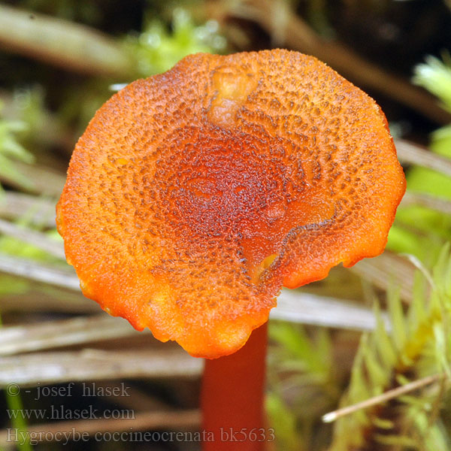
[INFO] the orange mushroom cap near (x=225, y=194) span across: 0.6 in
[INFO] the orange mushroom cap near (x=225, y=194) depth: 1.4 in
[INFO] the thin twig near (x=382, y=397) distance to camera: 1.5 in
[INFO] d(the orange mushroom cap near (x=225, y=194), the thin twig near (x=382, y=397)): 0.5 in
